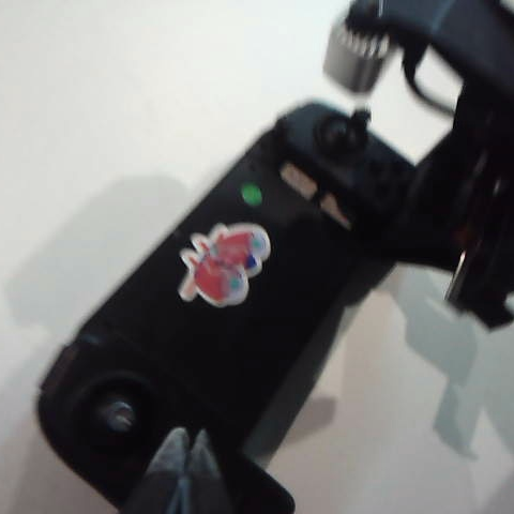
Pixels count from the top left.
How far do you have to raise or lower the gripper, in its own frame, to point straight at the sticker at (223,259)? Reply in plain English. The gripper should go 1.2 inches down.
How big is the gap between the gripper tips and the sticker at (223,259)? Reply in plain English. I'd put it at 5.4 inches.
